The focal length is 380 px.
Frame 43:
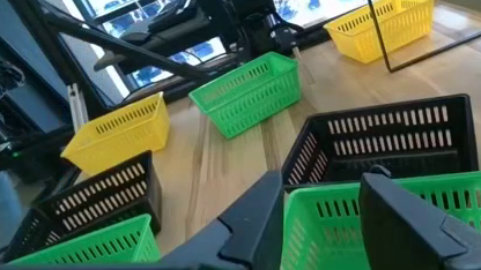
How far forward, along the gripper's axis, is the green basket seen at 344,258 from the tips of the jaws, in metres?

Roughly 0.141 meters ahead of the tips.

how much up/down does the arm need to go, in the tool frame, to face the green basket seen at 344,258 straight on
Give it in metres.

About 0.150 meters down.

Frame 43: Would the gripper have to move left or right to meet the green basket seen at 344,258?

From what I can see, right.

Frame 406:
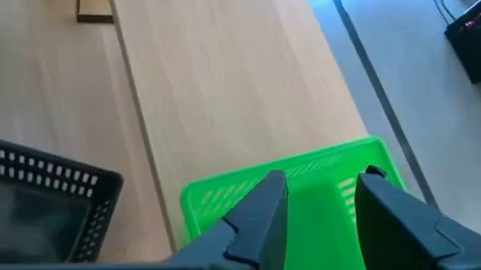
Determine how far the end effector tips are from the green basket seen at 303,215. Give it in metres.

Around 0.179 meters, I'd say.

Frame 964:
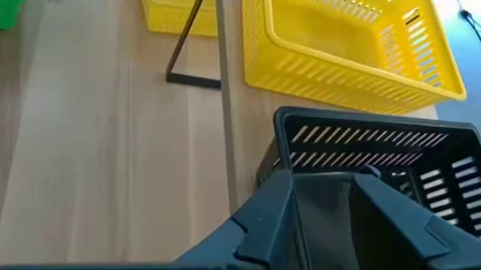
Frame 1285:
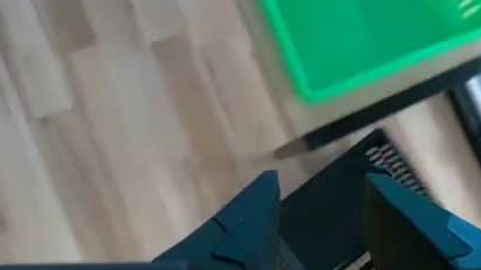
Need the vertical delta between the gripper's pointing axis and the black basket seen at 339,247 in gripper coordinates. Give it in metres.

Move 0.201 meters down.

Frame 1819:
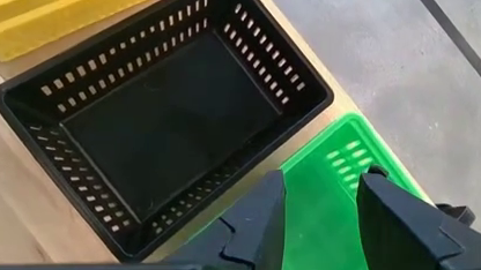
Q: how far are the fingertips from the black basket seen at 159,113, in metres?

0.181 meters in a straight line.

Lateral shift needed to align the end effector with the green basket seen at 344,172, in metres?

Looks like 0.031 meters to the right.

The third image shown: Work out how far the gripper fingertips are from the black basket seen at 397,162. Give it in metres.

0.161 meters away.

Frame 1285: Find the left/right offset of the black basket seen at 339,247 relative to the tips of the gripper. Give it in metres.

0.042 meters to the right, approximately.

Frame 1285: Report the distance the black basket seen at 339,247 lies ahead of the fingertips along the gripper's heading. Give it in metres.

Estimated 0.218 meters.

